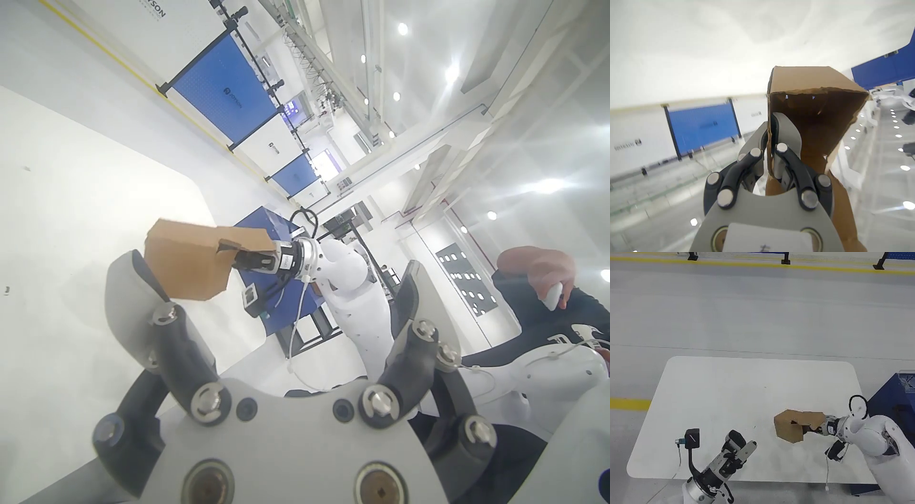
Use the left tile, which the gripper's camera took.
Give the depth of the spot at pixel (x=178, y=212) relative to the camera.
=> It's about 24.0 in away.
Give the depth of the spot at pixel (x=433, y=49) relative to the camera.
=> It's about 158.2 in away.
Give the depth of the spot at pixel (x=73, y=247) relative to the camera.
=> It's about 12.8 in away.
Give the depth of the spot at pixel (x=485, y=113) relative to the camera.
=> It's about 178.2 in away.
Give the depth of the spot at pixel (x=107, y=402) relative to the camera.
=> It's about 10.4 in away.
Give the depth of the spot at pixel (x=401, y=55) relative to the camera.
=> It's about 178.6 in away.
